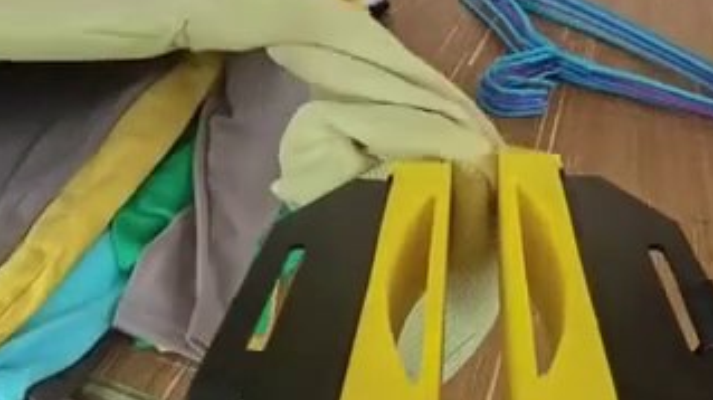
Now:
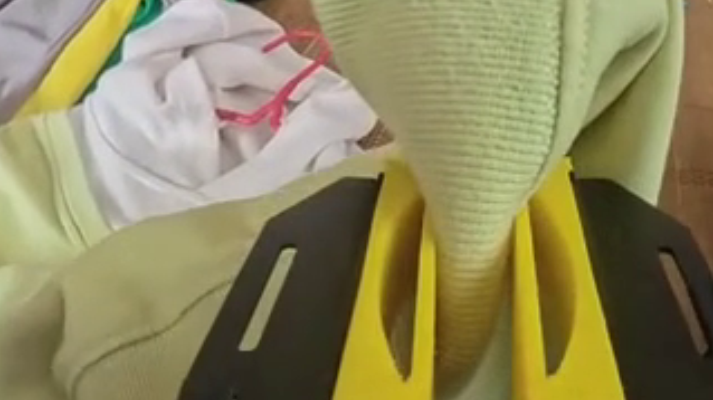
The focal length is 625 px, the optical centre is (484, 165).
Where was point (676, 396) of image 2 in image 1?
on the gripper
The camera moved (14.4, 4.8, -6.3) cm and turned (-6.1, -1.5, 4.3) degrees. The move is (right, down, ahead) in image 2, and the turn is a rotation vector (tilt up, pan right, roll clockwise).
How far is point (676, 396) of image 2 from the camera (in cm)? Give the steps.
In image 1: it moves with the camera, so can't triangulate
Depth by eye: about 7.3 cm
